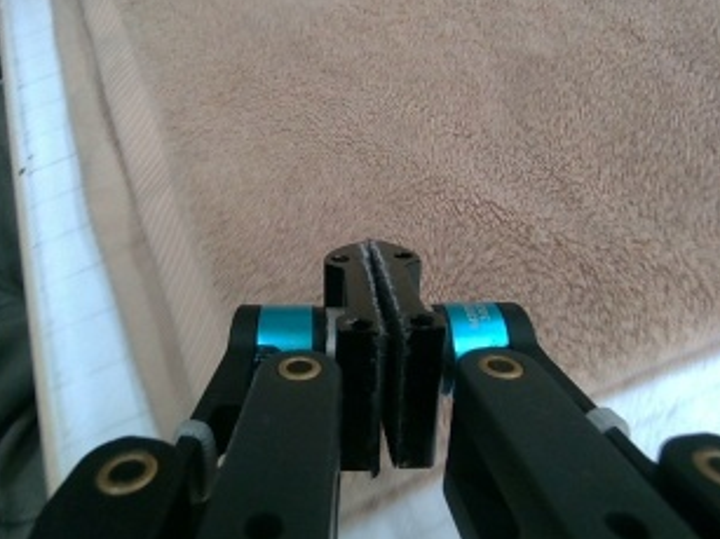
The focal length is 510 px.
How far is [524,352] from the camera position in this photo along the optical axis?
3.31 inches

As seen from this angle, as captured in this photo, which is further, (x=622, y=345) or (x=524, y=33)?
(x=524, y=33)

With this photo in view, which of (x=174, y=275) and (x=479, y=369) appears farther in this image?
(x=174, y=275)

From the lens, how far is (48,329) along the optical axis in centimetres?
16.0

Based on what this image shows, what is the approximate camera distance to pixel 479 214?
0.570 ft

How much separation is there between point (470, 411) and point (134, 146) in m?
0.18

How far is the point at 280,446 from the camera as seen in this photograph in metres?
0.06

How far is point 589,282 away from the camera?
0.16 metres

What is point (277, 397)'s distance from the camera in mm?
65

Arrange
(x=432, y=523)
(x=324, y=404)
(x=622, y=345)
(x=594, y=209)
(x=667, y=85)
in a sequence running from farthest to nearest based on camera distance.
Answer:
(x=667, y=85) → (x=594, y=209) → (x=622, y=345) → (x=432, y=523) → (x=324, y=404)

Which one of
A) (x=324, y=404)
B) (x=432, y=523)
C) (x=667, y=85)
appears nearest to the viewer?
(x=324, y=404)

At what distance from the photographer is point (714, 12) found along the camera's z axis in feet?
0.72

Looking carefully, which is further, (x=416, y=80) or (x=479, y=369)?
(x=416, y=80)

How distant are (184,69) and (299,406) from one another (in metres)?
0.20

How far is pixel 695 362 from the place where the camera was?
0.476ft

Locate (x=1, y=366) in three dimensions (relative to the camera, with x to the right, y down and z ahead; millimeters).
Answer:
(-191, 52, 254)

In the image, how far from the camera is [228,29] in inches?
9.26

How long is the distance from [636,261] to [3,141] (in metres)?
0.36

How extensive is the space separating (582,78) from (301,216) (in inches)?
4.83

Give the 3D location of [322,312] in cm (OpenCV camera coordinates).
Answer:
(-0.7, 0.8, 9.0)

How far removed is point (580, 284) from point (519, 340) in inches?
3.31

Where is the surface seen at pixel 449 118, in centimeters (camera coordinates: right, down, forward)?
(3.3, -5.8, 19.7)

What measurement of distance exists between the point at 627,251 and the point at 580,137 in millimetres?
49
